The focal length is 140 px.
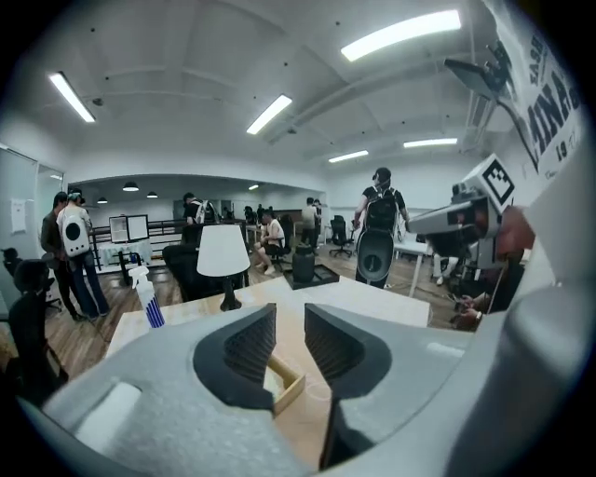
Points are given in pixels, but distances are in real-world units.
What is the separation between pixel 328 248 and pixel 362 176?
2.895 m

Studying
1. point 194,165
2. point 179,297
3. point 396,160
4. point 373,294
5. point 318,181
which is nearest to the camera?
point 373,294

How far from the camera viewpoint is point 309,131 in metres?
3.351

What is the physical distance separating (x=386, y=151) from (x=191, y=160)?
17.840 feet

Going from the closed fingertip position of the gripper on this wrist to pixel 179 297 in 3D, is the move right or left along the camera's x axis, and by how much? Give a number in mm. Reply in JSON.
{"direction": "left", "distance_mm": 1761}

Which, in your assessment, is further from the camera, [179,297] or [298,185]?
[298,185]

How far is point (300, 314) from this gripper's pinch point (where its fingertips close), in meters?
0.506

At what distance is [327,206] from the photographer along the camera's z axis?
19.334 ft

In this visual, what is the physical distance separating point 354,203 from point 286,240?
11.496ft

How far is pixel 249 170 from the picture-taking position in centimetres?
356.7

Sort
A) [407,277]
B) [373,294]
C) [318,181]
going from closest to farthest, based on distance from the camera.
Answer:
[373,294] < [407,277] < [318,181]

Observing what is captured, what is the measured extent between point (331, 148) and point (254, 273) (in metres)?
4.251

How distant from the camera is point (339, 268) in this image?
303.3 centimetres

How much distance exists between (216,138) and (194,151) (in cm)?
66.0

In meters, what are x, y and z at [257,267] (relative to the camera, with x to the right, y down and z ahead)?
(-0.811, 0.695, 2.977)

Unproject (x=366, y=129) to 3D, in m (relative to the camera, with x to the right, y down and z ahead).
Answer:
(1.871, -2.796, 2.918)

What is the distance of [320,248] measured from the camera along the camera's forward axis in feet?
15.772

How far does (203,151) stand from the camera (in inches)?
107.75

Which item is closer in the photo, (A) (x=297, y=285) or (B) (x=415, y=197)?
(A) (x=297, y=285)

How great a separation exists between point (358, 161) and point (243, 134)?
3.983m

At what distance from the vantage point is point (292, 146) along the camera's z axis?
13.773 feet

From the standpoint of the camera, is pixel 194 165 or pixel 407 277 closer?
pixel 407 277

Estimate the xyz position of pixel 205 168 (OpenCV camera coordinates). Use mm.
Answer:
(-2134, -1626, 2851)

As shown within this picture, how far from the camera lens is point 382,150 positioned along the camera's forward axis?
3.654 metres

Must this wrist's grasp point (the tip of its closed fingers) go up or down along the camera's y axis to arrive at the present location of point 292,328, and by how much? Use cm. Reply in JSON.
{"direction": "down", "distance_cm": 28.2}

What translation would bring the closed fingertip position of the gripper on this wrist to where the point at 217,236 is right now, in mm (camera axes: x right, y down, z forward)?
(-298, -53, 381)

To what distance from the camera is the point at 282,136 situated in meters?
3.332
